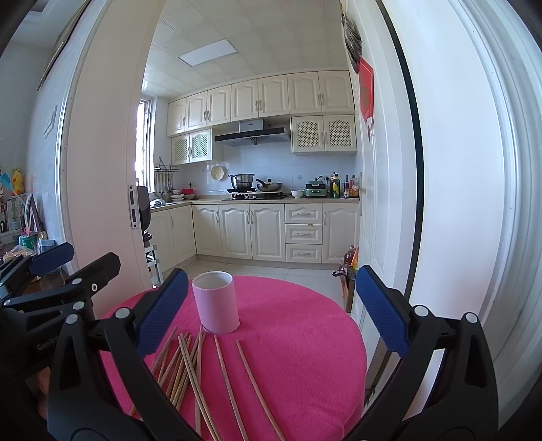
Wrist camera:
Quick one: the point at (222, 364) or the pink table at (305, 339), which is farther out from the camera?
The pink table at (305, 339) is the farther one.

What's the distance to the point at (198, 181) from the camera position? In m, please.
Close to 2.917 metres.

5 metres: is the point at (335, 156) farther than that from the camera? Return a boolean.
false

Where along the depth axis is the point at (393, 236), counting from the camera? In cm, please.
I'd say 44.5 centimetres.

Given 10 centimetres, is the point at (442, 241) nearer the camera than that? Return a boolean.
false

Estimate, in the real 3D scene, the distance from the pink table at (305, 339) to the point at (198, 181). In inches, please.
They're about 114.8 inches apart.

